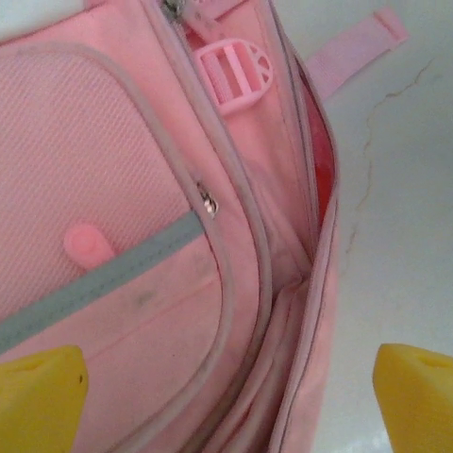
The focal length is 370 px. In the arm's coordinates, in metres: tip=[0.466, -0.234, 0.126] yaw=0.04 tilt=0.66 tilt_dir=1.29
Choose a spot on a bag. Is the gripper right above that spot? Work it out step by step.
Bag: at (130, 170)
Spot straight below the gripper: (201, 342)
Offset right in the picture ≈ -0.028 m
Offset up in the picture ≈ 0.062 m
Picture right, in the arm's axes = (cos(yaw), sin(yaw)) = (cos(0.04), sin(0.04)) = (0.999, 0.040)
Picture up, in the arm's axes = (-sin(yaw), cos(yaw)) = (-0.040, 0.999)
Move = offset right * picture right + offset up * picture up = -0.028 * (0.999, 0.040) + 0.062 * (-0.040, 0.999) = (-0.030, 0.061) m
New position = tip + move = (0.466, -0.234) + (-0.030, 0.061) = (0.436, -0.173) m
Length of the move = sqrt((-0.030)^2 + 0.061^2) = 0.068 m
Lined up (within 0.02 m)? 0.068 >= 0.02, so no
